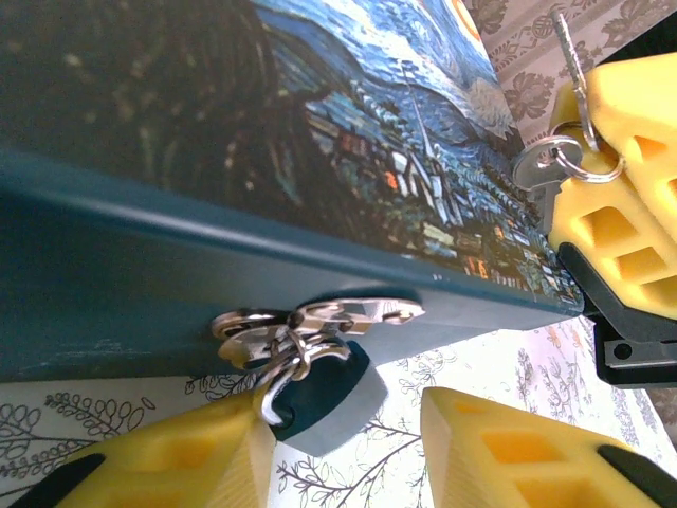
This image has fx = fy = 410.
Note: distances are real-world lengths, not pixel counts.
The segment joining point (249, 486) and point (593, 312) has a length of 5 inches.
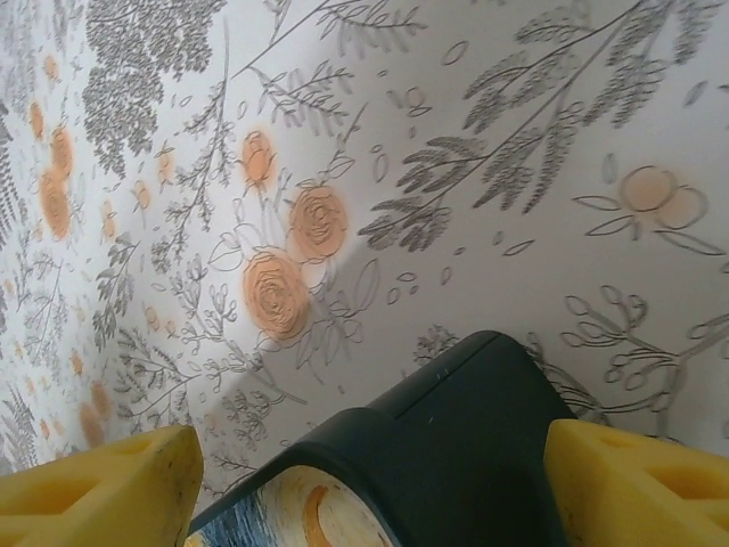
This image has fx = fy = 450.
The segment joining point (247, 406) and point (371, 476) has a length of 6 inches.
